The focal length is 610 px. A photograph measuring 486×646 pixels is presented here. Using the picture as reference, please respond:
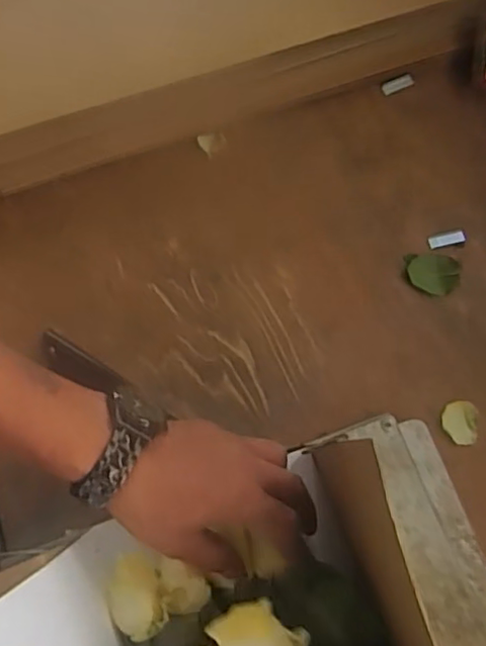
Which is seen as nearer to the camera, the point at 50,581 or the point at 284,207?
the point at 50,581

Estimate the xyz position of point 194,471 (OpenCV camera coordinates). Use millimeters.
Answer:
(-29, 89, 375)

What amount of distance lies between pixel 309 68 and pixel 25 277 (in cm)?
34.8

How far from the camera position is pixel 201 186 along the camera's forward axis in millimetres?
589

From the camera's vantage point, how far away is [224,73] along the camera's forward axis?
576 mm

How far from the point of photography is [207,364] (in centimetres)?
55.7

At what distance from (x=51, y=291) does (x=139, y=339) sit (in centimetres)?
9.6

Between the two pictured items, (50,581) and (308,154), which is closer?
(50,581)

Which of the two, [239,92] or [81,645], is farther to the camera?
[239,92]

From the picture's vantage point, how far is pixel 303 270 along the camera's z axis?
57.7cm

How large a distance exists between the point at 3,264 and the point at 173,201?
172 mm

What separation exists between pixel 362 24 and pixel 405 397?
0.359 m

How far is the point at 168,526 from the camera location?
367 mm

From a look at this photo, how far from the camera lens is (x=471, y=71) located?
0.615m

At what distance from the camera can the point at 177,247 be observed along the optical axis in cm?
57.6

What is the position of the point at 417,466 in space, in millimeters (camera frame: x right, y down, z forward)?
(146, 119, 518)

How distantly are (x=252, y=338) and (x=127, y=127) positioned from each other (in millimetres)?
234

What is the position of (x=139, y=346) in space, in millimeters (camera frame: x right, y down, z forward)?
(-95, 19, 556)

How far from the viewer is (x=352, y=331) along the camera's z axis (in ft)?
1.859

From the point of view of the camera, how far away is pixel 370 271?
1.893ft

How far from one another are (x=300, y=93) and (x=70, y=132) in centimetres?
23.4
